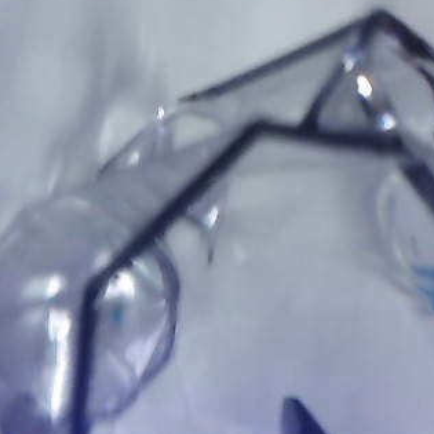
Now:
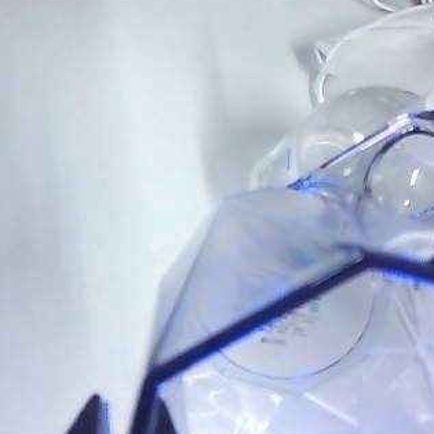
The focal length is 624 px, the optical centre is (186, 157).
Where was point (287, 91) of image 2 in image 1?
out of view
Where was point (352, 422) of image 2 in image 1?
out of view
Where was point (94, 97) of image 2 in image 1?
out of view
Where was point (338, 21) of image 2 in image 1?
out of view
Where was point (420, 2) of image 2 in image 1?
out of view
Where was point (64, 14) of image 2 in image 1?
out of view
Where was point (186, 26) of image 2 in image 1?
out of view
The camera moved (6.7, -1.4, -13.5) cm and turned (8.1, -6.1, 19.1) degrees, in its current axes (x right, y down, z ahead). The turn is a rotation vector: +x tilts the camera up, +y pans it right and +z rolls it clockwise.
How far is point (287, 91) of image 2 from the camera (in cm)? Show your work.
In image 1: out of view, so can't triangulate
Depth ≈ 40.1 cm
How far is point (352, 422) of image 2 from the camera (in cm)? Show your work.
In image 1: out of view, so can't triangulate
Depth ≈ 29.8 cm
